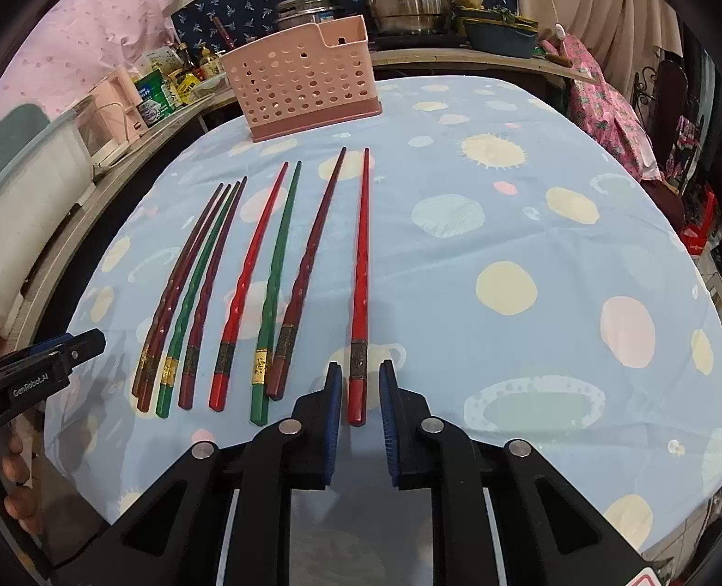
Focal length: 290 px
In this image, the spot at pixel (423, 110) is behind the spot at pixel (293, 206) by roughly 0.08 m.
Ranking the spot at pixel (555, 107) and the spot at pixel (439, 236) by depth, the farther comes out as the spot at pixel (555, 107).
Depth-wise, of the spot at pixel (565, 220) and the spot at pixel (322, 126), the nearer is the spot at pixel (565, 220).
